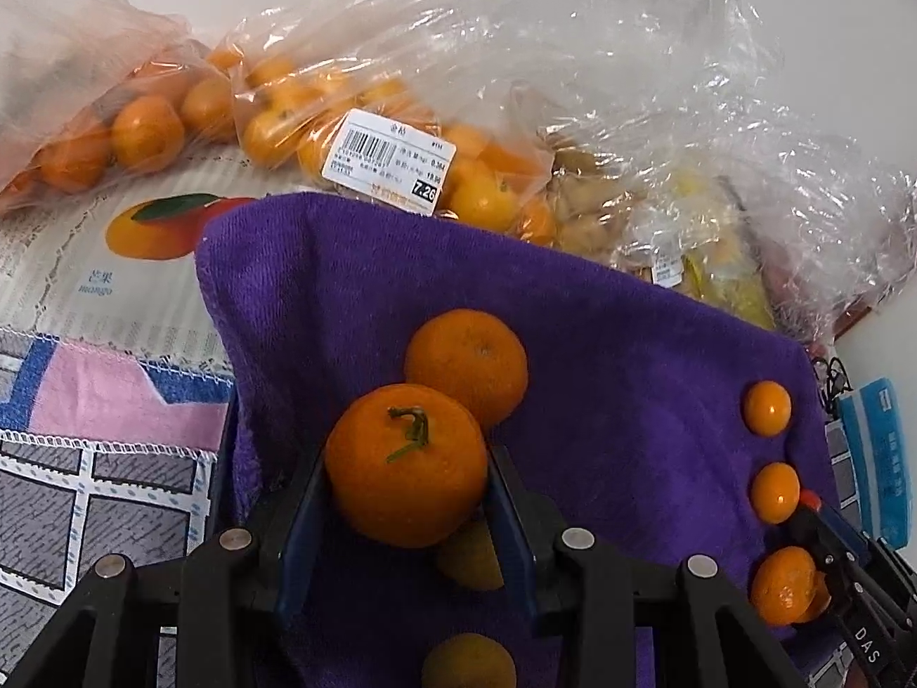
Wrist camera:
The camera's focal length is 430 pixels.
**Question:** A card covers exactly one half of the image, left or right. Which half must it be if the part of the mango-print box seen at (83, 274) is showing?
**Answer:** right

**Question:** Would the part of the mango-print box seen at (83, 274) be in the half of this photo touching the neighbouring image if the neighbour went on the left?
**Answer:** yes

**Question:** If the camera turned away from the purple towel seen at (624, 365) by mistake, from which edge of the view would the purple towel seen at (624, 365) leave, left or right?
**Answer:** right

